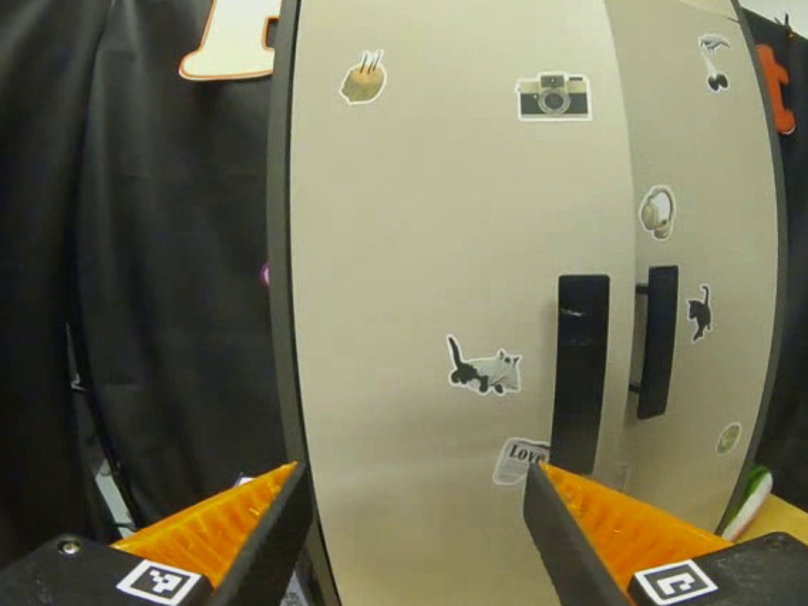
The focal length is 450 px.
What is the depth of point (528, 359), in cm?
28.3
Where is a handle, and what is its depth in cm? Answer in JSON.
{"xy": [666, 282], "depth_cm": 26.1}
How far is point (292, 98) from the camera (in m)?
0.328
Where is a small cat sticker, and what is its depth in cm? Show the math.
Location: (482, 374)
Edge pixels: (453, 361), (519, 378)
Apparent size = sqrt((519 - 453)**2 + (378 - 361)**2) = 68 px
Physical size ~ 4.6 cm
Depth = focal length * physical size / apparent size = 450 * 4.6 / 68 = 30.4 cm
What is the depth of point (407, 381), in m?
0.311
